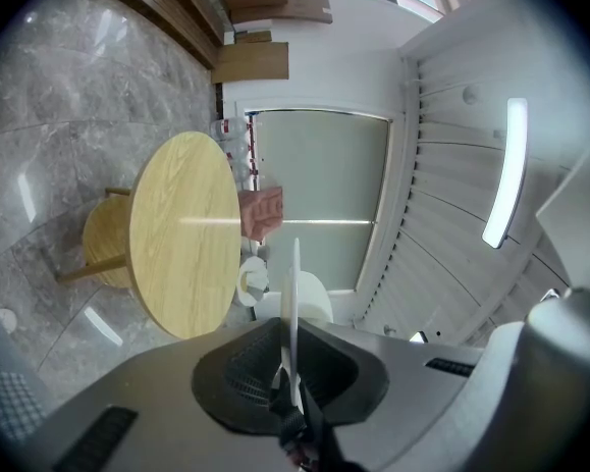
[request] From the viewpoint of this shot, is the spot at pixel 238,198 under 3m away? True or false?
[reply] True
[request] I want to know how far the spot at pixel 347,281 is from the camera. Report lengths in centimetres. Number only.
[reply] 315.8
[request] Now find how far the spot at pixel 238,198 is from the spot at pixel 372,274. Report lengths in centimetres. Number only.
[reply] 267.3
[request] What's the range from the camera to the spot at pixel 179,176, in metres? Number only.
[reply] 0.250
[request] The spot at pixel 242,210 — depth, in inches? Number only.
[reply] 66.2
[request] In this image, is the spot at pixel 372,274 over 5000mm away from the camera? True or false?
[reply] False
